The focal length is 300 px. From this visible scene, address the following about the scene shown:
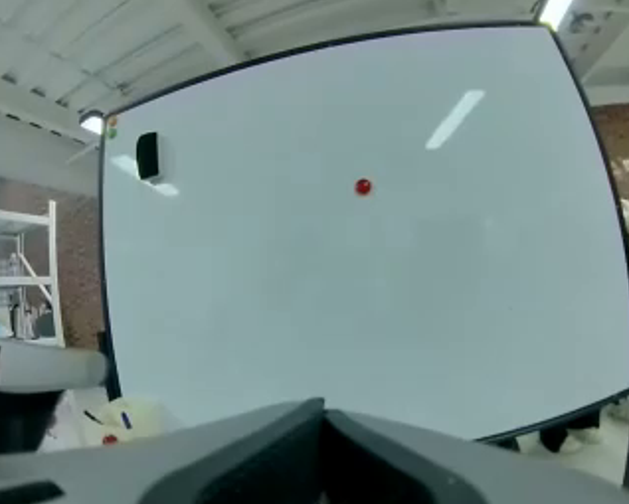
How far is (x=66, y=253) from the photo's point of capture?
4.072 metres

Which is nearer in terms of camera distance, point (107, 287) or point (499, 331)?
point (499, 331)

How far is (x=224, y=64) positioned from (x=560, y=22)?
2.274 meters

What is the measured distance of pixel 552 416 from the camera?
476 millimetres

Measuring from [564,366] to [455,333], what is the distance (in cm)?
25.7

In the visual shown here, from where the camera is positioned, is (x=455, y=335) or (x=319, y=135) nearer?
(x=455, y=335)

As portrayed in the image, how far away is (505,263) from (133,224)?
2.662 feet

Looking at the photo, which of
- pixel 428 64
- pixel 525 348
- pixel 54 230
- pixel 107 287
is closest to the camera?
pixel 525 348

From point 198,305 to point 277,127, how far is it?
0.413m

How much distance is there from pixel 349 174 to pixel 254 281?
0.283 meters

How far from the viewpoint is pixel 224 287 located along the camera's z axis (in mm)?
600

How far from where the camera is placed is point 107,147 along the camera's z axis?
683 millimetres

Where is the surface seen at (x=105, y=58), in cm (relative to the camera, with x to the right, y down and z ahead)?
(-150.8, -138.1, 166.9)

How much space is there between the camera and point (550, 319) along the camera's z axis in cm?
49.2

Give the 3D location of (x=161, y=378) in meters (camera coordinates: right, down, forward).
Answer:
(-0.349, 0.290, 0.616)

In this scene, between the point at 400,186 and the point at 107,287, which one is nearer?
the point at 400,186

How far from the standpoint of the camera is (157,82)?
6.833 feet

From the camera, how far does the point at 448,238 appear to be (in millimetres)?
535

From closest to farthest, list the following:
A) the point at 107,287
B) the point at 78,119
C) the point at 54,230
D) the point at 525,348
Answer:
1. the point at 525,348
2. the point at 107,287
3. the point at 54,230
4. the point at 78,119

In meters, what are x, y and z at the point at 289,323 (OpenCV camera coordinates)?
(-0.048, 0.139, 0.574)

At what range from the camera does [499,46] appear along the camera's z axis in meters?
0.537

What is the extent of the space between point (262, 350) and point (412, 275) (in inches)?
12.91

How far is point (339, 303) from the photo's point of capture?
560mm
